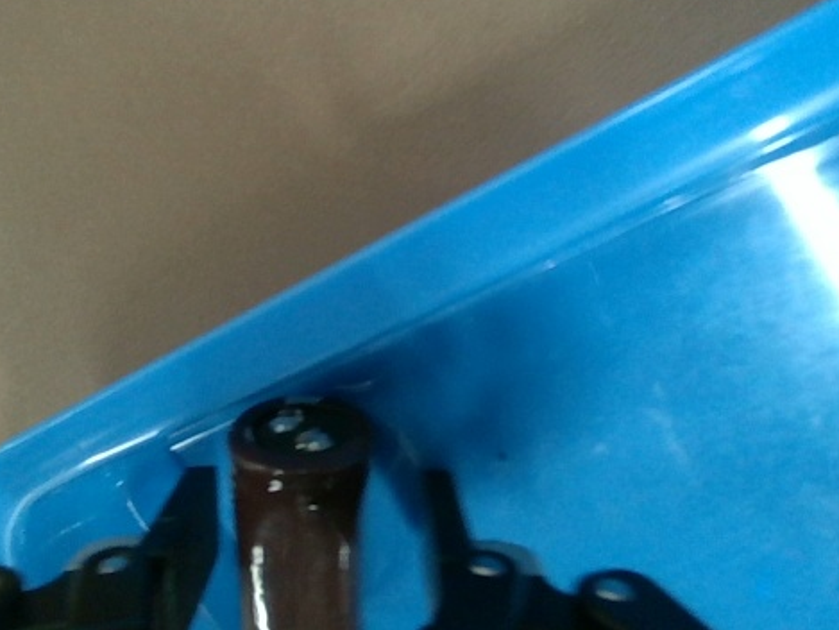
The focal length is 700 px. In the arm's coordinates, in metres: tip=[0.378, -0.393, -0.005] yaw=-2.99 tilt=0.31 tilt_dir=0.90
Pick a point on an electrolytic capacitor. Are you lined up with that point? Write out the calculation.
Electrolytic capacitor: at (299, 548)
Where the gripper would land: (318, 529)
Offset right in the picture ≈ 0.005 m, ignoring height (the point only appears left of the landing spot because of the viewpoint)
Offset up in the picture ≈ 0.018 m, ignoring height (the point only appears below the landing spot because of the viewpoint)
Picture right, in the arm's axes = (cos(yaw), sin(yaw)) = (cos(-2.99), sin(-2.99)) = (-0.989, -0.151)
Picture up, in the arm's axes = (-sin(yaw), cos(yaw)) = (0.151, -0.989)
Move = offset right · picture right + offset up · picture up = 0.005 · (-0.989, -0.151) + 0.018 · (0.151, -0.989) = (-0.002, -0.019) m
Goal = tip + move = (0.378, -0.393) + (-0.002, -0.019) = (0.376, -0.412) m
Distance to move = √((-0.002)² + (-0.019)²) = 0.019 m
Lined up (within 0.02 m)? 0.019 < 0.02, so yes
